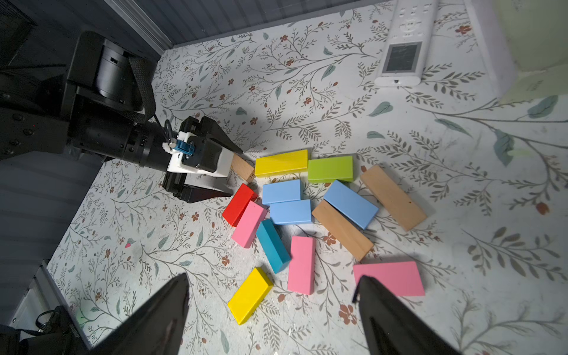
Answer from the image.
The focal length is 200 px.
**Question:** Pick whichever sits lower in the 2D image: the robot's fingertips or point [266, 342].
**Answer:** In the 2D image, point [266, 342] appears lower than the robot's fingertips.

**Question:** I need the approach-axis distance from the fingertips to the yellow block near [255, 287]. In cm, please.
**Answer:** Around 11 cm to go.

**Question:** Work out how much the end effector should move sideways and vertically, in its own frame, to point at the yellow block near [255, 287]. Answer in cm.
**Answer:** To center the yellow block near [255, 287] on the tool axis, the gripper moves 3 cm to the left and 15 cm down.

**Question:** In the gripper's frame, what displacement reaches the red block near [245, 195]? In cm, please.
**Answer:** The TCP reaches the red block near [245, 195] after a tool-frame translation of 5 cm to the left, 8 cm down and 21 cm forward.

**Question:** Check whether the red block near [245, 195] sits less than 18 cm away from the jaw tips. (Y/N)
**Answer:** N

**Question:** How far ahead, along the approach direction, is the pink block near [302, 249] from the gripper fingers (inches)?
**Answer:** 5 in.

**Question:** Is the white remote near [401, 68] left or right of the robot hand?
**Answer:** right

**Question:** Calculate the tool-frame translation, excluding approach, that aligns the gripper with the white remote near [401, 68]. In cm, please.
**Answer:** It's 17 cm to the right and 9 cm up in the gripper's frame.

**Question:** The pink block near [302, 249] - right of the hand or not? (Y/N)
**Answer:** Y

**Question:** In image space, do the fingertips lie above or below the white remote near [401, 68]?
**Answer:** In the camera image, the fingertips are below the white remote near [401, 68].

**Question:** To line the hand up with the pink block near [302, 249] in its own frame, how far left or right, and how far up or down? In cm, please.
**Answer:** The in-plane displacement from the gripper axis to the pink block near [302, 249] amounts to 3 cm to the right and 10 cm down.

